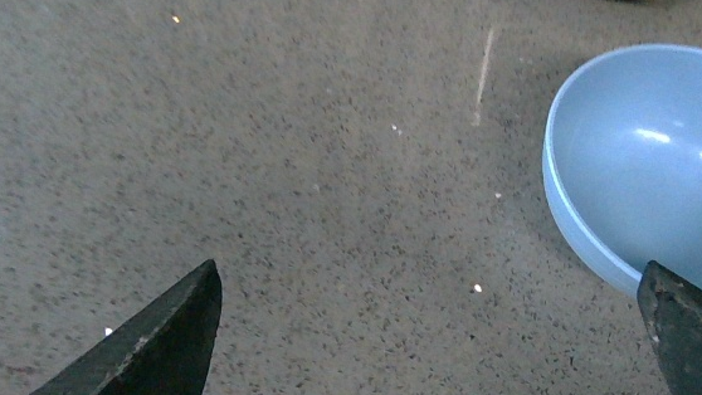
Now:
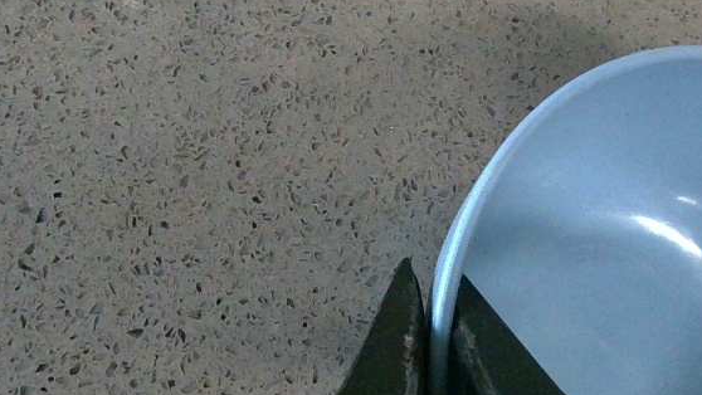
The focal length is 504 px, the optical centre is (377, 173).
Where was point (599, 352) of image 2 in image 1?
out of view
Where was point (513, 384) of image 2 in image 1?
on the gripper
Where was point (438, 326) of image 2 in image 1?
on the gripper
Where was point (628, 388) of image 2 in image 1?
out of view
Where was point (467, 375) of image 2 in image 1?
on the gripper
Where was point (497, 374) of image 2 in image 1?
on the gripper
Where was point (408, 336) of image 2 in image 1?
on the gripper
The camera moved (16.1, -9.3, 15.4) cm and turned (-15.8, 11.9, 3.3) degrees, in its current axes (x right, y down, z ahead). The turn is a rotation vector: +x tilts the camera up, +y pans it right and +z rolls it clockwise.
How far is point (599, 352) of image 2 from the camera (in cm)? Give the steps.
In image 1: out of view, so can't triangulate
Depth ≈ 12.9 cm
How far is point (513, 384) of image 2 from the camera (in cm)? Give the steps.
In image 1: it moves with the camera, so can't triangulate
Depth ≈ 6.7 cm
